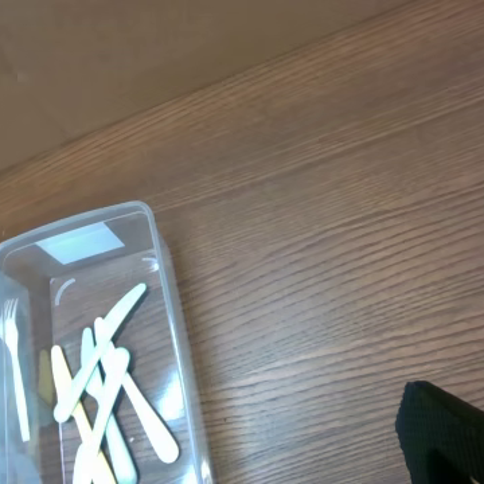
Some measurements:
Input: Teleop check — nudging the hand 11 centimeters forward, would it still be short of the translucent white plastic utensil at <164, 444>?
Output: yes
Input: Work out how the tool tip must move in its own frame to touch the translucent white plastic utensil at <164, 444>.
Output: It's 0.9 inches left, 11.6 inches down and 9.4 inches forward in the gripper's frame.
